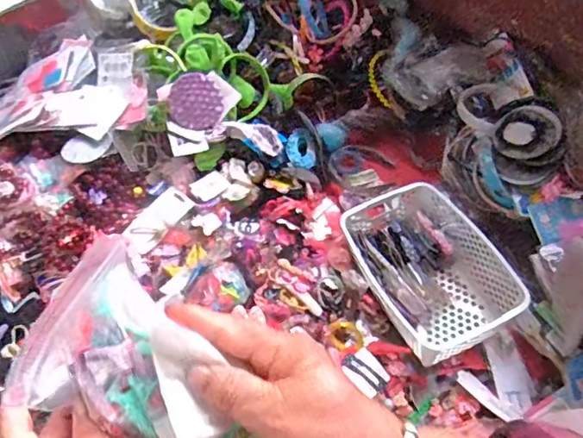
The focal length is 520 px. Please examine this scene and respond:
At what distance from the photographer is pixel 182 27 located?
38.90 inches

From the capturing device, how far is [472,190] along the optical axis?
95.9 centimetres

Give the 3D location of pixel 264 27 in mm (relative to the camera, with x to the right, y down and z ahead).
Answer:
(-58, -408, 1113)

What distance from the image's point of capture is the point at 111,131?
95.9 cm

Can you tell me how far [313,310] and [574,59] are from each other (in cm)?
71.6

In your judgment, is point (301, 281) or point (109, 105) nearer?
point (301, 281)

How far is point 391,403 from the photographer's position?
2.611 feet

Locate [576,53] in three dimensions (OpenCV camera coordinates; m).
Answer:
(0.562, -0.326, 1.032)

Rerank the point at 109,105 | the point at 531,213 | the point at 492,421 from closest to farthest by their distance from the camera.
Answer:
1. the point at 492,421
2. the point at 531,213
3. the point at 109,105

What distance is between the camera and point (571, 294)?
729 millimetres

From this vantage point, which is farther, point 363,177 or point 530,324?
point 363,177

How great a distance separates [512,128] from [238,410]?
2.510 ft

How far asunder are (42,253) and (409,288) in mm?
624

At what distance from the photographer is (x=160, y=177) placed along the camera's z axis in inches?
39.00

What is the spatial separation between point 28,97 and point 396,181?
760mm

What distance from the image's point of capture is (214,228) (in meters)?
0.953

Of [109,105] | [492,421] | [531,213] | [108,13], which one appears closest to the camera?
[492,421]

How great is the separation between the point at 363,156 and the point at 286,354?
0.884 meters

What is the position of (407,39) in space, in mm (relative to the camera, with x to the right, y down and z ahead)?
(256, -398, 1158)

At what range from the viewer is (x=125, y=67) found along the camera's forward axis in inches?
40.09

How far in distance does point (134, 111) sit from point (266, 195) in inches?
11.41

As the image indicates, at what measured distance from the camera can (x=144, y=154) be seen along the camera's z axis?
100.4cm

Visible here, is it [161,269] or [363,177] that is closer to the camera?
[161,269]
